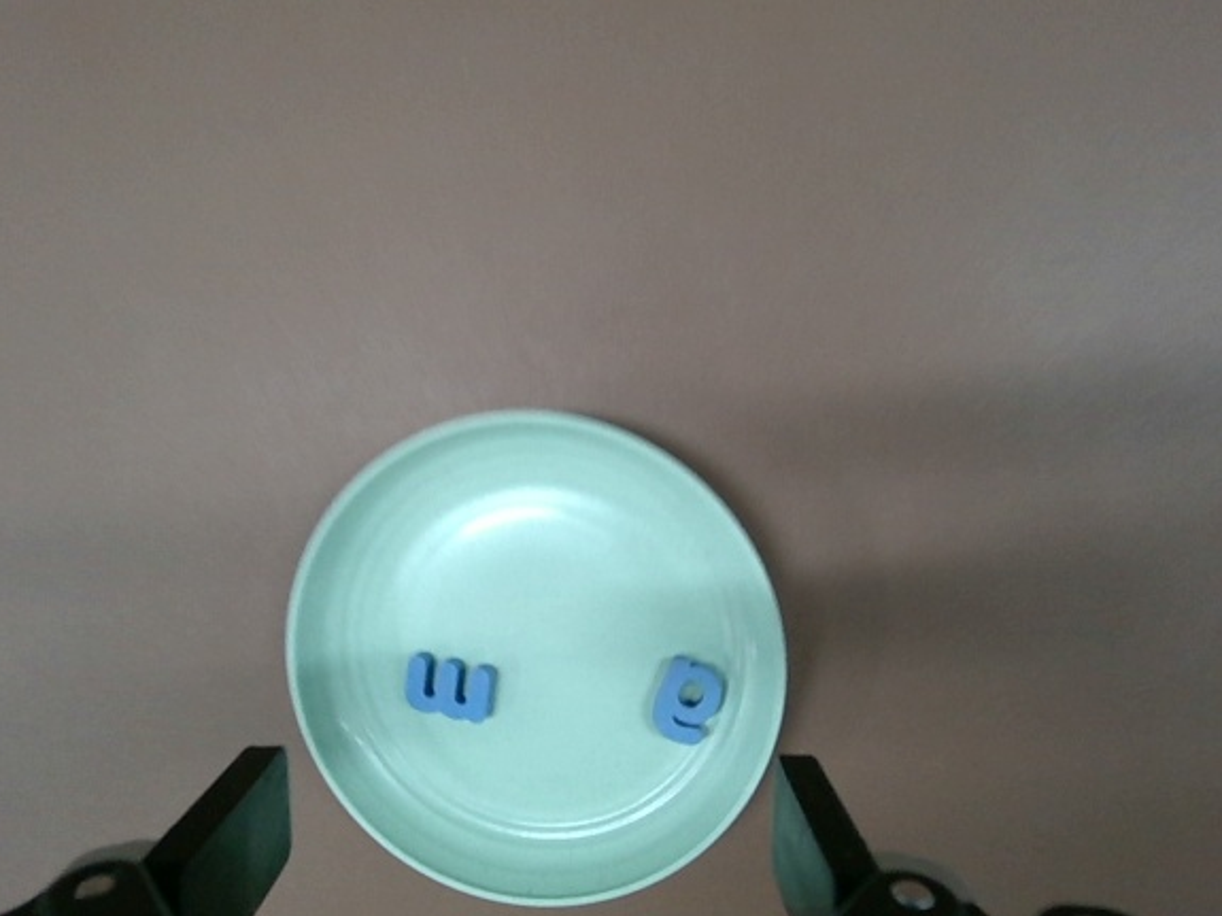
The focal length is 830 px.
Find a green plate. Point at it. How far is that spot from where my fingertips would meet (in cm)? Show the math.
Where the fingertips would meet: at (532, 794), depth ≈ 16.4 cm
Green plate: at (538, 547), depth ≈ 34.0 cm
Forward = object depth - fingertip depth = 34.0 - 16.4 = 17.6 cm
Right of the fingertips ≈ -0.9 cm
Down from the fingertips ≈ -3.6 cm
Total distance = √(forward² + right² + down²) = √(17.6² + (-0.9)² + (-3.6)²) = 18.0 cm
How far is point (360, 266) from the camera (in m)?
0.344
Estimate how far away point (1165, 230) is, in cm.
30.1
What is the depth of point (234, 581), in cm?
36.5
